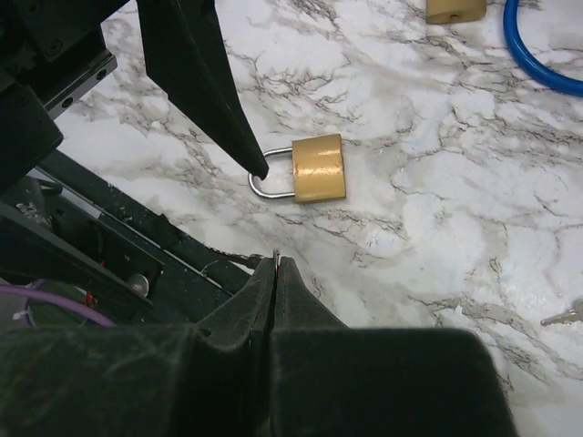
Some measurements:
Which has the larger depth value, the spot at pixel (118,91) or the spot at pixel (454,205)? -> The spot at pixel (118,91) is further.
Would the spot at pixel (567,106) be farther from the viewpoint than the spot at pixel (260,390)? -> yes
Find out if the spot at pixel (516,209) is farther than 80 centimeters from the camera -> no
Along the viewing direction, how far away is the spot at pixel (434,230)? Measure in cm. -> The depth is 33.2 centimeters.
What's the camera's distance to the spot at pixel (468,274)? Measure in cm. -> Its depth is about 31.8 centimeters.
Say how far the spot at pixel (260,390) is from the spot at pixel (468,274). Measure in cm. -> About 30.0 centimeters apart.
